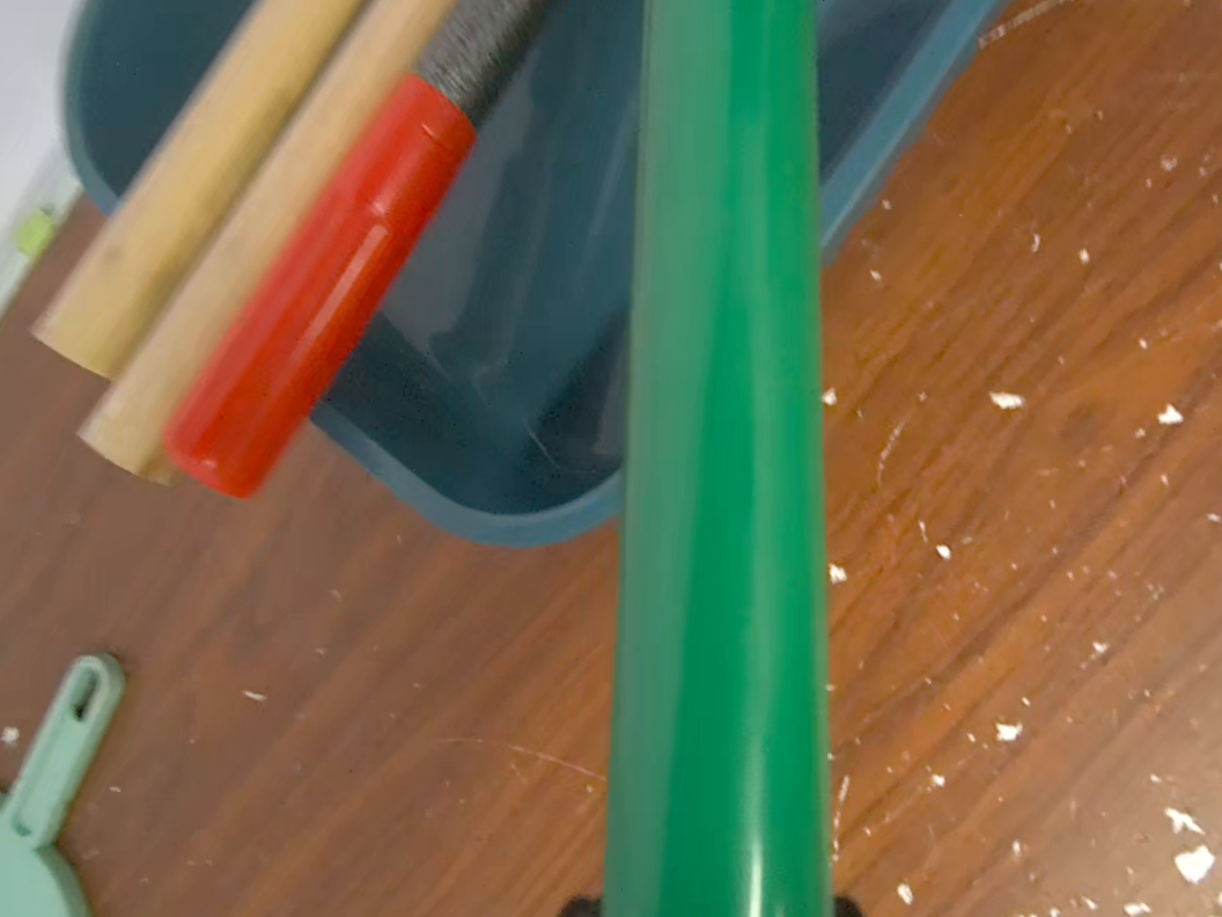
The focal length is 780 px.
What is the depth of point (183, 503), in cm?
31.8
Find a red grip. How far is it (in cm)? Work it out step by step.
Position in the image: (277, 361)
Edge pixels: (197, 479), (453, 103)
Apparent span = √((453 − 197)² + (479 − 103)²) = 455 px
Real span ≈ 11.1 cm
Distance = focal length × real span ÷ apparent span = 780 × 11.1 ÷ 455 = 19.0 cm
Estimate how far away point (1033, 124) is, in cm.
24.0
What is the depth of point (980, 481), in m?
0.237
